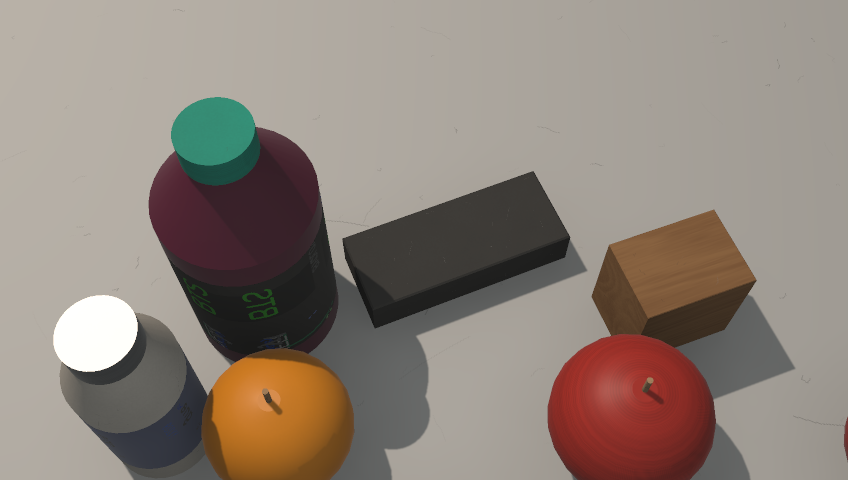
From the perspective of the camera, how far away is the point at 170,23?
0.56 meters

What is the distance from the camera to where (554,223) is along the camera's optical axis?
46.9cm

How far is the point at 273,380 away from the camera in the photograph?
391mm

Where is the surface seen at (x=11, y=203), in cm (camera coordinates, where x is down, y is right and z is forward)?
(-1.9, -21.3, 50.1)

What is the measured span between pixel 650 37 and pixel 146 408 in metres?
0.35

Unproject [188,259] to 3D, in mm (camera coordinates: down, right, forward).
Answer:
(7, -90, 371)

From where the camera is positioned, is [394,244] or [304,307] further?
[394,244]

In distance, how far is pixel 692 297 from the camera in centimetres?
41.5

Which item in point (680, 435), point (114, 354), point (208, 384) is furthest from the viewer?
point (208, 384)

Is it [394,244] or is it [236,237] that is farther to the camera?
[394,244]

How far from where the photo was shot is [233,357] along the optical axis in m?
0.45

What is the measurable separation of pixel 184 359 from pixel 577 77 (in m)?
0.27

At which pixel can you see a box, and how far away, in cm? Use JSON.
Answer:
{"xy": [455, 248], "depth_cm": 46.2}

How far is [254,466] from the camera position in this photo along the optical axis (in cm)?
38.3

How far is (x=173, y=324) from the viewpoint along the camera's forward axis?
1.533 ft

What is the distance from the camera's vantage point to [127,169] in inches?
20.11

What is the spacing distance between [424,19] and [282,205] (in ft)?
0.75

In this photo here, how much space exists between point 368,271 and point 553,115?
0.478 ft
